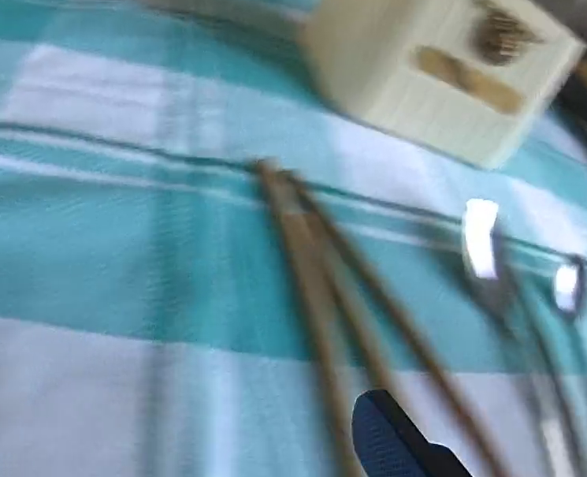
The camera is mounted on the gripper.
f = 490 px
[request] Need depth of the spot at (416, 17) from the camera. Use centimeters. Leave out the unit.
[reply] 25.8
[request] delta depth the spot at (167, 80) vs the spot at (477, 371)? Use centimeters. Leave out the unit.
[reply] 4.6
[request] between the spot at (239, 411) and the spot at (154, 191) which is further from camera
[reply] spot at (154, 191)
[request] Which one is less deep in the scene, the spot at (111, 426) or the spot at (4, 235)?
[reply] spot at (111, 426)
